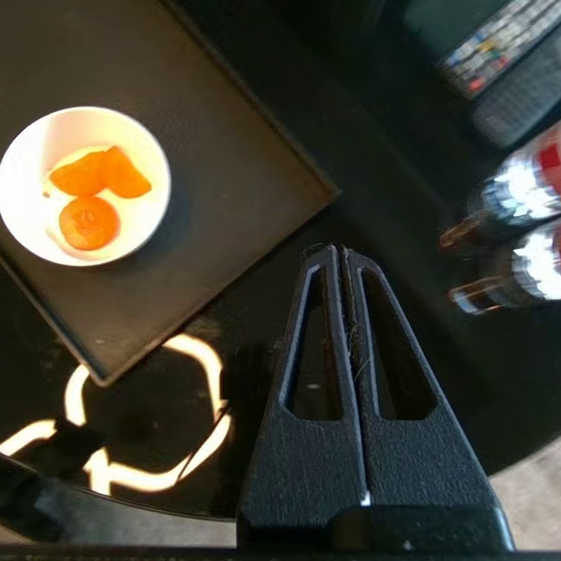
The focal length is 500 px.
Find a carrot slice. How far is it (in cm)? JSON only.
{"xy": [123, 180], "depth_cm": 41.1}
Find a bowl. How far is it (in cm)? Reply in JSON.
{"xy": [75, 131], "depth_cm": 39.0}
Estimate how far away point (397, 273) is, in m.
0.437
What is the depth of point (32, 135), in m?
0.375
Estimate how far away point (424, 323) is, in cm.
43.2
